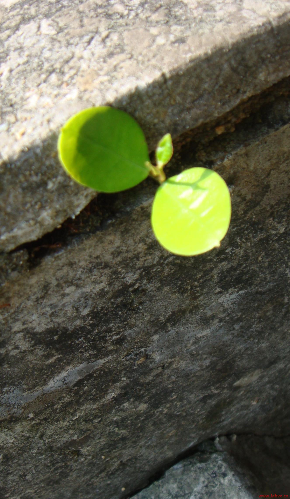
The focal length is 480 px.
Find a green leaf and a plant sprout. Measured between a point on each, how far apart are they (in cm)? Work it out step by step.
Green leaf: at (103, 149), depth ≈ 12.9 cm
Plant sprout: at (129, 164), depth ≈ 13.3 cm
Difference in the image plane ≈ 0.7 cm
Depth difference = 13.3 − 12.9 = 0.4 cm
Distance = √(difference in the image plane² + depth difference²) = √(0.7² + 0.4²) = 0.8 cm
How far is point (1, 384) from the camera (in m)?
0.177
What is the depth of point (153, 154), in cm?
14.0
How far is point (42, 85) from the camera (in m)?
0.142
